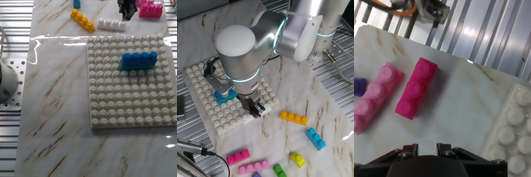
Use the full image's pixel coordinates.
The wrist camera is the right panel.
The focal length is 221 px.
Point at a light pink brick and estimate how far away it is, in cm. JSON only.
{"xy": [374, 98], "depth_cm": 35.4}
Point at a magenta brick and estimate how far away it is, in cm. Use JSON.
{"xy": [415, 88], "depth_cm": 32.2}
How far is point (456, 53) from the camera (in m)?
0.379
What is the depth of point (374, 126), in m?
0.381
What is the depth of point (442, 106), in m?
0.375
